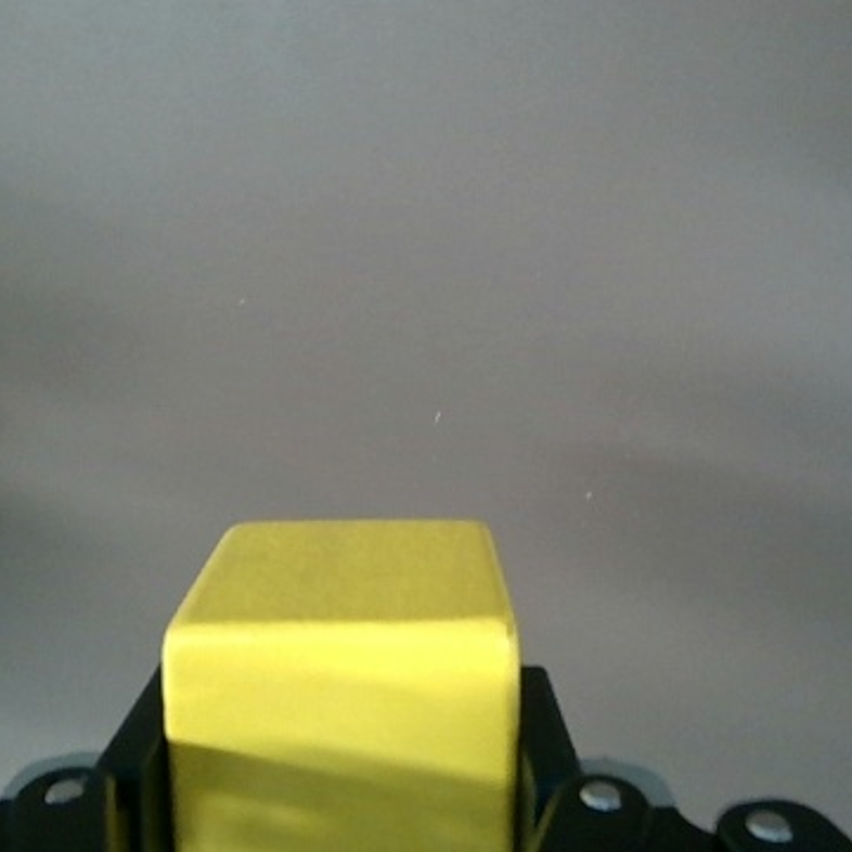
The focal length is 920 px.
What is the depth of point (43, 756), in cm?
62.9
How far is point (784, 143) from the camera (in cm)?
46.9
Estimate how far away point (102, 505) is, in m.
0.574
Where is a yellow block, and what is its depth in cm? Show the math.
Position in the image: (344, 720)
Endpoints: (164, 731), (517, 731)
Apparent size = 517 − 164 = 353 px
True size ≈ 4.9 cm
Depth = focal length × true size ÷ apparent size = 920 × 4.9 ÷ 353 = 12.8 cm
